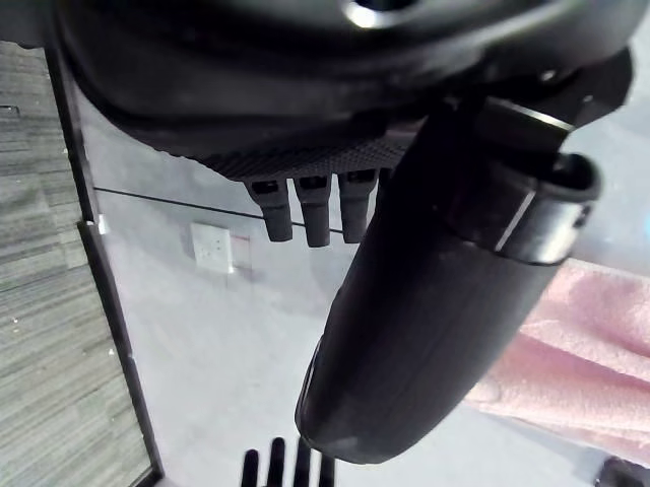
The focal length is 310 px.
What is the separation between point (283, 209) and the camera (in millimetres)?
161

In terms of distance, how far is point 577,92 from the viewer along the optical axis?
4.7cm

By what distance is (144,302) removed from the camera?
28.66 inches

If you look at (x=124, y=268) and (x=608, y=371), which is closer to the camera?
(x=608, y=371)

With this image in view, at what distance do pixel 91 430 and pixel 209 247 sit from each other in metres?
0.656

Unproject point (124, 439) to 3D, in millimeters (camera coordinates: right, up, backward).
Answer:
(-612, -525, -859)

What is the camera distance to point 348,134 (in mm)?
62

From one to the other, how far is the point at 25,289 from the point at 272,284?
1.699 feet

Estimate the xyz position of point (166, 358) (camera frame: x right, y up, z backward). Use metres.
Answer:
(-0.440, -0.264, -0.771)

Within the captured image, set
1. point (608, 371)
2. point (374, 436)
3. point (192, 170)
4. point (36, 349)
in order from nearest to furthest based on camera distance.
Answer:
point (374, 436) < point (608, 371) < point (192, 170) < point (36, 349)

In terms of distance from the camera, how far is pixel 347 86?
4.9 centimetres

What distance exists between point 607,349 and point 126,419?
3.574 ft

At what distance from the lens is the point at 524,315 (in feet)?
0.178

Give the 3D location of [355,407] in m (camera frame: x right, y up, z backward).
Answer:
(0.003, -0.030, -0.061)

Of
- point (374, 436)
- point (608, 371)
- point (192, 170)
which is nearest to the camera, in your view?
point (374, 436)

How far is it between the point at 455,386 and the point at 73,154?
81.5 centimetres

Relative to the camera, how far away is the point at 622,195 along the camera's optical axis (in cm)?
27.2

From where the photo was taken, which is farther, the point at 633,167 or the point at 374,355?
the point at 633,167

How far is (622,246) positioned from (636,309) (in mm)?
66

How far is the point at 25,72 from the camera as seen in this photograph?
51.8 cm

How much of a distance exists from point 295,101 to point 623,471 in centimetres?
50.0

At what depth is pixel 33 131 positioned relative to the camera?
1.801ft

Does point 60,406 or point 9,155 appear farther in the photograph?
point 60,406
